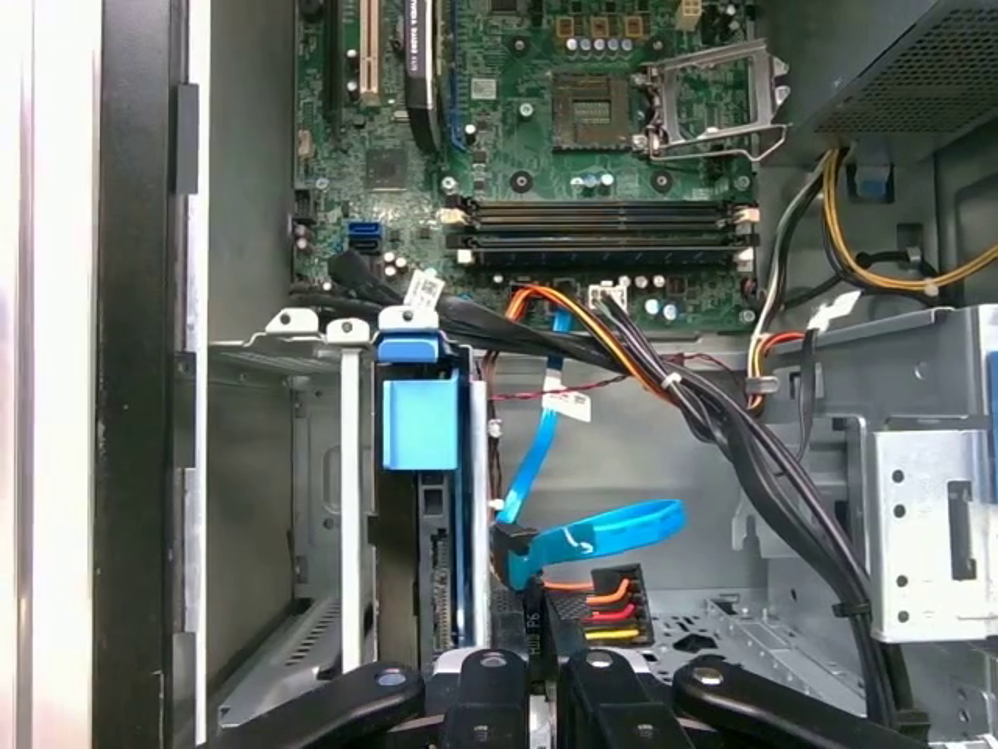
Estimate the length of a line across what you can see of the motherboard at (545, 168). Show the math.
Real span ≈ 24.2 cm
Endpoints: (297, 168), (752, 168)
Span in the image = 752 − 297 = 455 px
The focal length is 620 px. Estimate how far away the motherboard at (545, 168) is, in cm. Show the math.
Depth = focal length × real span ÷ span in the image = 620 × 24.2 ÷ 455 = 33.0 cm
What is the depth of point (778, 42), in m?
0.314
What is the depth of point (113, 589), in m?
0.160
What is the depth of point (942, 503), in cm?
17.8
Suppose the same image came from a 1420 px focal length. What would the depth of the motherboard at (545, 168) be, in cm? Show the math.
Depth = focal length × real span ÷ span in the image = 1420 × 24.2 ÷ 455 = 75.5 cm
